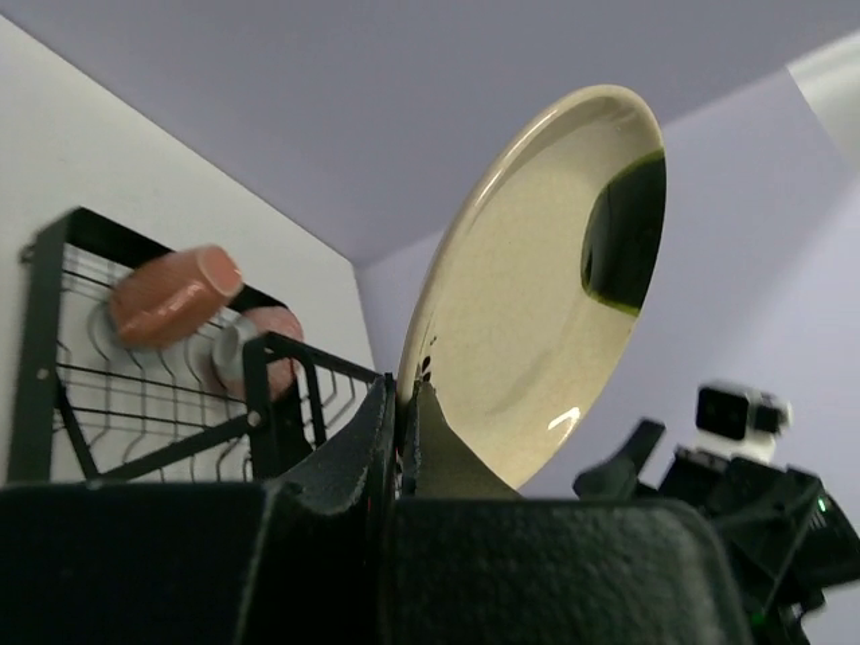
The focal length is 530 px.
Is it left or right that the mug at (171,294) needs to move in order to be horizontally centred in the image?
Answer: right
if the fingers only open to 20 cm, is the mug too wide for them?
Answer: no
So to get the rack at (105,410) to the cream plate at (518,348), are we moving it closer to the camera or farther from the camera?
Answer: closer
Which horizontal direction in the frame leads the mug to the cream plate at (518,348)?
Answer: right
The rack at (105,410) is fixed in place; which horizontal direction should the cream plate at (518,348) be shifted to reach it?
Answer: left
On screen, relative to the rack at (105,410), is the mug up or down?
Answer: up
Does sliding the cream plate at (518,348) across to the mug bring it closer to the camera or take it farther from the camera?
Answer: farther
